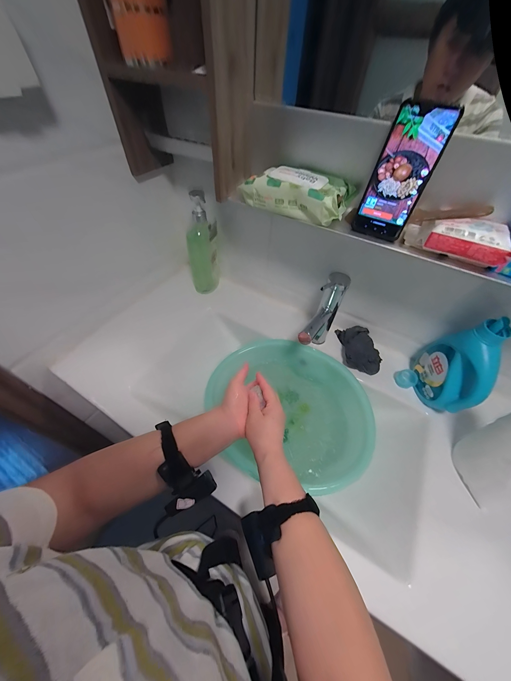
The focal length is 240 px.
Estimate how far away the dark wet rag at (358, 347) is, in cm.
61.2
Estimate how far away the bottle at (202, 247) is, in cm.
67.7
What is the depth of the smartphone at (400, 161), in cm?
36.5
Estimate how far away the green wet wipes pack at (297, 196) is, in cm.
43.7
